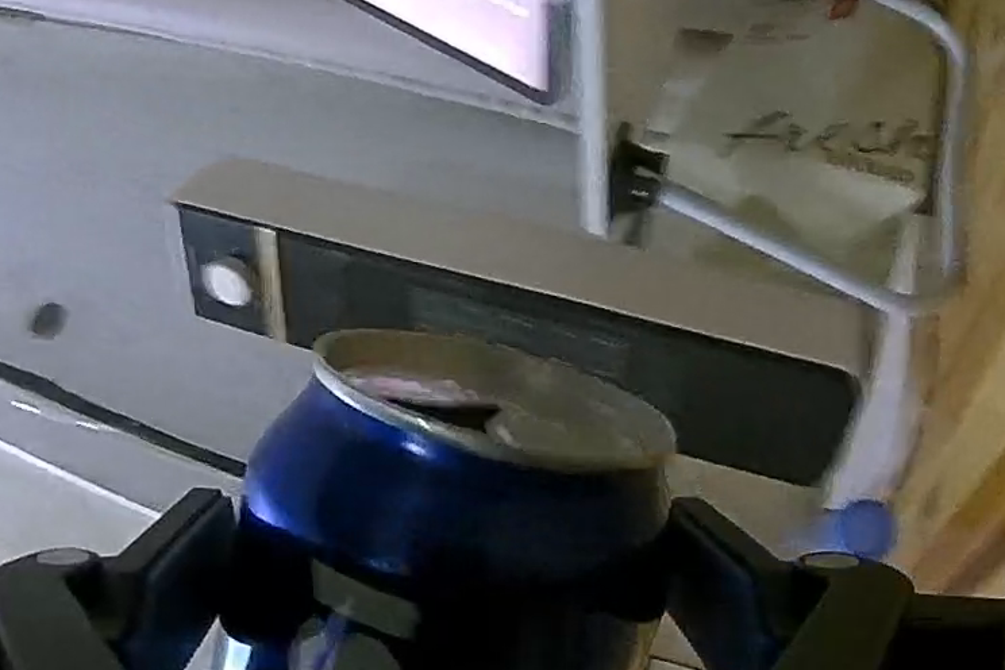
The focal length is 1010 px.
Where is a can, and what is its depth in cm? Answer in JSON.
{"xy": [446, 590], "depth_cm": 10.7}
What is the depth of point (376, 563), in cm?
10.8
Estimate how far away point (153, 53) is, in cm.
120.2
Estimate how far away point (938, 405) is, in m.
0.49
